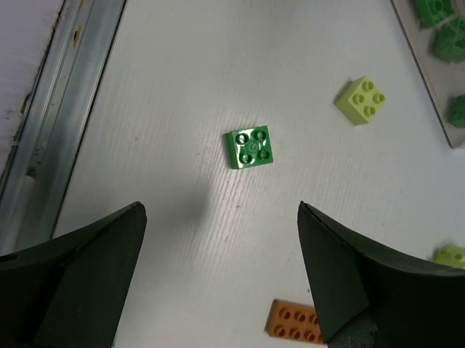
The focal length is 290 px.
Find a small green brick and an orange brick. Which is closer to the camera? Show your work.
Small green brick: at (249, 145), depth ≈ 23.3 cm
Orange brick: at (293, 322), depth ≈ 26.1 cm
Compare the depths: 23.3 < 26.1
Closer: small green brick
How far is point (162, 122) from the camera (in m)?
0.23
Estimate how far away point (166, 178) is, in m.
0.23
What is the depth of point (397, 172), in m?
0.30
